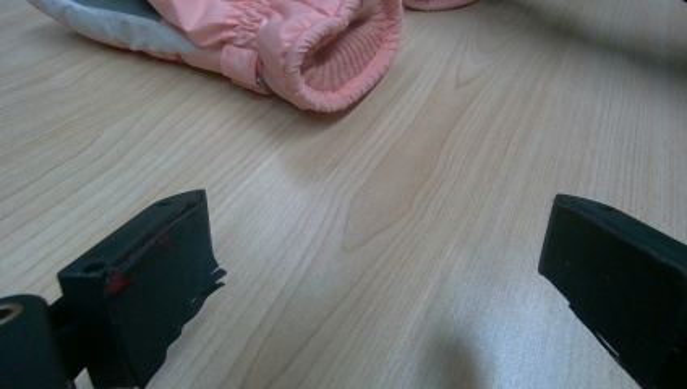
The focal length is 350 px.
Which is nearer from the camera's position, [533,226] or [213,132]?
[533,226]

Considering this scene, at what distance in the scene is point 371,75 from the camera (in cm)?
18.8

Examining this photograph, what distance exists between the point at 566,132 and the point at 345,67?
0.120 meters

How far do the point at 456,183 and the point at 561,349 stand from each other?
0.237ft

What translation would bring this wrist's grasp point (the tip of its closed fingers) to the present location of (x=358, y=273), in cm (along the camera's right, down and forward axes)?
(-0.4, 2.1, 1.3)

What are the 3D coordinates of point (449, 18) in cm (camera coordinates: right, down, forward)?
(7.8, -13.0, 25.8)

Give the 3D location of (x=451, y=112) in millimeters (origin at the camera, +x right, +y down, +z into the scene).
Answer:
(57, -44, 187)

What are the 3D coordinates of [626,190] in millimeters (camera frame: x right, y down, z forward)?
(128, -2, 157)

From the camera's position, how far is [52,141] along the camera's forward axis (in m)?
0.161

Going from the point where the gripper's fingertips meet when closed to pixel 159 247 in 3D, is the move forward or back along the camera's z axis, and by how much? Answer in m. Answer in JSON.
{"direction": "back", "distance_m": 0.046}

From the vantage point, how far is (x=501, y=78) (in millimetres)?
210

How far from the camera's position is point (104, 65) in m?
0.201

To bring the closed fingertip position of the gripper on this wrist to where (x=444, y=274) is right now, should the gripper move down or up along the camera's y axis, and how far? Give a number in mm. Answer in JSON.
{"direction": "down", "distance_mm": 21}

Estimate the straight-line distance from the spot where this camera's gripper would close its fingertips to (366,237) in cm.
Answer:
2.4

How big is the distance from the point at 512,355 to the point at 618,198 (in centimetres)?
9.5

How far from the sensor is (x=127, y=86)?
189 mm

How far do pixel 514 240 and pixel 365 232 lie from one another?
0.193 feet

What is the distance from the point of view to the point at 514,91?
0.203 metres

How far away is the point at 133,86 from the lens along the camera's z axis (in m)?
0.190

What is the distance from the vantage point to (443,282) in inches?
4.93

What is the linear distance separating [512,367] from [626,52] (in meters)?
0.243

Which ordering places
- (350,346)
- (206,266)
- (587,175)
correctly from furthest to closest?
(587,175)
(350,346)
(206,266)

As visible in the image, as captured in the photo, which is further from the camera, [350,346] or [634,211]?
[634,211]

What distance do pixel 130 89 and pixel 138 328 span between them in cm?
16.8

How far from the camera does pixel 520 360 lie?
11.0 cm

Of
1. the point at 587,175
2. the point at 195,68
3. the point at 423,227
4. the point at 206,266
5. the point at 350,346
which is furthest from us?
the point at 195,68

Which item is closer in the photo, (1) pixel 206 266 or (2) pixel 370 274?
(1) pixel 206 266
